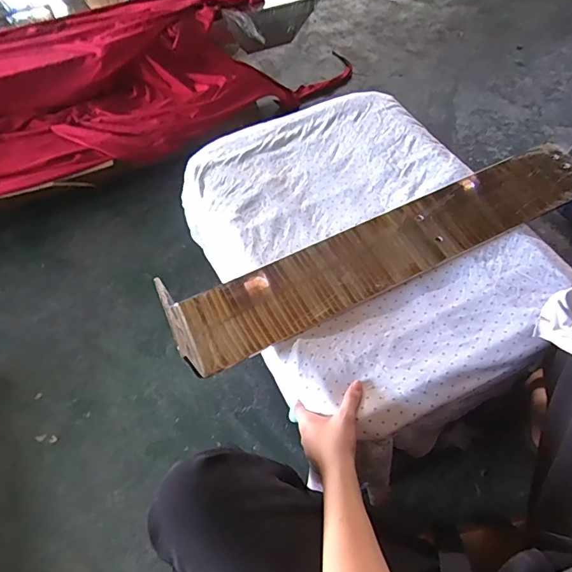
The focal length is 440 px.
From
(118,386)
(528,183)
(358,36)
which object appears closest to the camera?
(528,183)

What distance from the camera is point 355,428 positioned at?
500mm

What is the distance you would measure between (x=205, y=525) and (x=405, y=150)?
0.642m

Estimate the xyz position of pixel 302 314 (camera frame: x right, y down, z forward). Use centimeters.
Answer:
(2.5, 4.0, 60.1)

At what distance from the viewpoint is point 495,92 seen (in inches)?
54.72

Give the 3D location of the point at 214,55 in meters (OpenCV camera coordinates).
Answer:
(-0.206, -0.685, 1.340)

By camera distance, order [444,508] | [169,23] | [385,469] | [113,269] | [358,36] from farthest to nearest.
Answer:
1. [358,36]
2. [169,23]
3. [113,269]
4. [444,508]
5. [385,469]

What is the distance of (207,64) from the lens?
1.339m

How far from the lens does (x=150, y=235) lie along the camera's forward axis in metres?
1.245

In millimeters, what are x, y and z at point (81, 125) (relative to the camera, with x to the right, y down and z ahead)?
(-562, -444, 1292)

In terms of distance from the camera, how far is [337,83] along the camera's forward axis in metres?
1.526

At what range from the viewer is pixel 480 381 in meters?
0.530

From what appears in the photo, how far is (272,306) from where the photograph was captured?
61.1cm

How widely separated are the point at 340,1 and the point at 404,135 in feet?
4.351

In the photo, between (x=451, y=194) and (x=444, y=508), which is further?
(x=444, y=508)

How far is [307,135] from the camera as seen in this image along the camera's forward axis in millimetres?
814

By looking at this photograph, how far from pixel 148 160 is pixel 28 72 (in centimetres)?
39.4

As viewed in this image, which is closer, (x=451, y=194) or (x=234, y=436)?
(x=451, y=194)

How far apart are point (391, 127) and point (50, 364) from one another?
898 millimetres

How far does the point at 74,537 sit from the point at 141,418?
230mm

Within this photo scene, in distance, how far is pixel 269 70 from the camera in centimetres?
155.2

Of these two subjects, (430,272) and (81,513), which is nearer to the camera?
(430,272)

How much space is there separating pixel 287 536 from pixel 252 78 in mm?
1297
